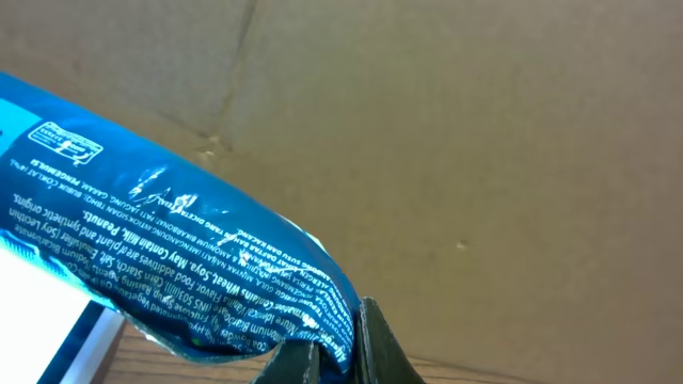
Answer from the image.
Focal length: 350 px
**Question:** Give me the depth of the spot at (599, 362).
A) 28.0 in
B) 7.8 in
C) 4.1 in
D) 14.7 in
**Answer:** D

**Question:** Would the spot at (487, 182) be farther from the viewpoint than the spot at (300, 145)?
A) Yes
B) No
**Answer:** A

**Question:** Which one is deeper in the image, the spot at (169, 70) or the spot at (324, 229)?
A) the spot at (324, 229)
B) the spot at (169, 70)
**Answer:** A

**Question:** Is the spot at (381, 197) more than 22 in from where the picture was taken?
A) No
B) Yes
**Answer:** A

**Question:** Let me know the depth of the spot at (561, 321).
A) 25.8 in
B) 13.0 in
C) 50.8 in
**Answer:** B

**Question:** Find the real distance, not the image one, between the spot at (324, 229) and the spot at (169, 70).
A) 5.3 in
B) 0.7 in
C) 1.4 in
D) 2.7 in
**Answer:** A

